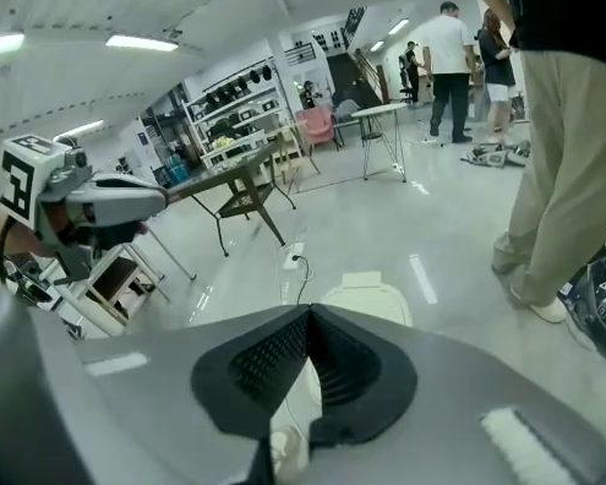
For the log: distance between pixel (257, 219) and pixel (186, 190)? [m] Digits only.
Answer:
0.827
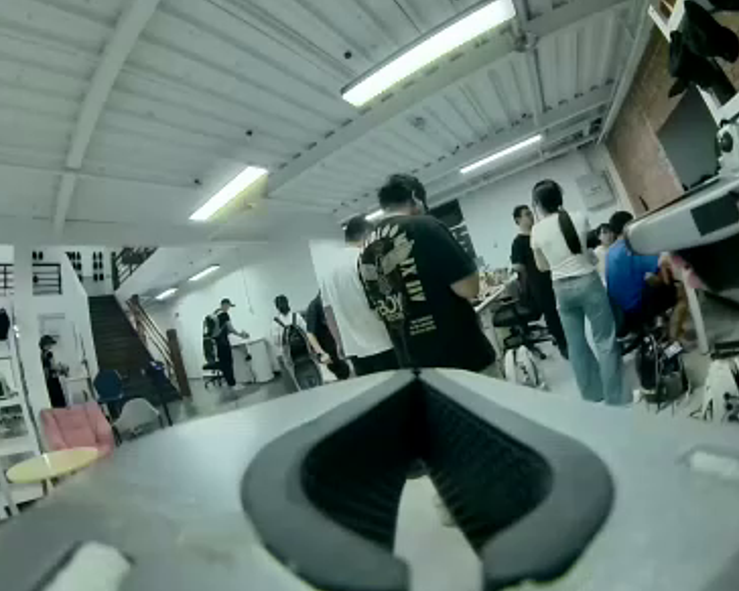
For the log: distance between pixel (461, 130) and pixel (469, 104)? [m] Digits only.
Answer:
0.575
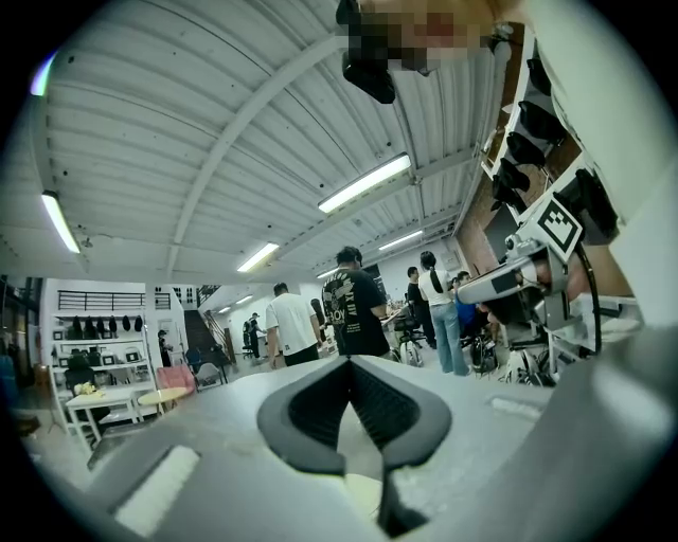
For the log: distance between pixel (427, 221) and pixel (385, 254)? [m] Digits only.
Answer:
1.559
